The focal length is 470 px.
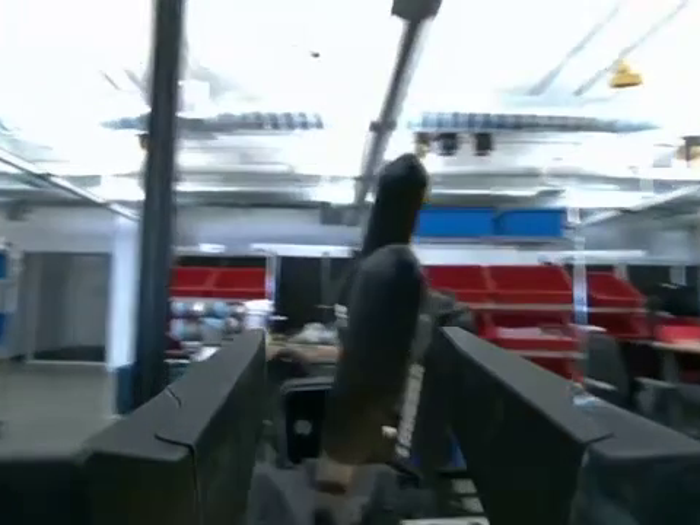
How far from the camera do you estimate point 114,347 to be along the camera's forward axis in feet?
13.298

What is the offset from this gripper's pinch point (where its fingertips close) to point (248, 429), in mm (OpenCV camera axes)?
(-19, 12, -23)

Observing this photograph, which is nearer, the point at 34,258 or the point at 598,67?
the point at 598,67

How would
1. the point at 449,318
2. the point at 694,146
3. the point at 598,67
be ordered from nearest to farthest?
the point at 449,318, the point at 598,67, the point at 694,146

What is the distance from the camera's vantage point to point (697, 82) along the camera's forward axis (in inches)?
123.43

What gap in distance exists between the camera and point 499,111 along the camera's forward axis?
3.562 meters

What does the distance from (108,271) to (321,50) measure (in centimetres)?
284.0

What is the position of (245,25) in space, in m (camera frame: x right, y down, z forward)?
(-0.571, -1.290, 2.525)

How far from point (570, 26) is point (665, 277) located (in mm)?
2220

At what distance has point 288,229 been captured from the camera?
14.119 ft

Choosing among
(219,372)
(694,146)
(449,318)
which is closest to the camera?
(219,372)

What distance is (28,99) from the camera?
3032mm

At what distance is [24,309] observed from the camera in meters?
4.012

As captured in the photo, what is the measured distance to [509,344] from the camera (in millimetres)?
3202

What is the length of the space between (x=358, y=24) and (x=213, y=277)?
189.1cm

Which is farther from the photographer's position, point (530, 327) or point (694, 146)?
point (694, 146)

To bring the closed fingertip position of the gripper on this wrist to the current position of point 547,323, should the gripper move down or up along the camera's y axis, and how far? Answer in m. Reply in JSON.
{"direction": "down", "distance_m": 0.385}

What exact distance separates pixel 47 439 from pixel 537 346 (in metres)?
3.401

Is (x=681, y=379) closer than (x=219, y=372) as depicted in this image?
No

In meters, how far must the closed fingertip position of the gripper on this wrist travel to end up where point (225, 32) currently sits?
2.864

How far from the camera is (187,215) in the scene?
4270mm

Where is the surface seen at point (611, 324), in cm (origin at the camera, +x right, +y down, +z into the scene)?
(182.3, 43.6, 347.5)

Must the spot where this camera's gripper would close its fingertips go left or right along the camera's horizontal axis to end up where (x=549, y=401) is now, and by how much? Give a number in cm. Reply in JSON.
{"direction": "right", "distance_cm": 3.0}

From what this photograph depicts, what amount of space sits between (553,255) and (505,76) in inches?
51.02

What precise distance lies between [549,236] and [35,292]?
4.305 metres

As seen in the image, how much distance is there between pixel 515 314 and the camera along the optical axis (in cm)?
327.9

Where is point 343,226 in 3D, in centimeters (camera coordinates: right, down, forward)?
(-7.2, -32.7, 436.0)
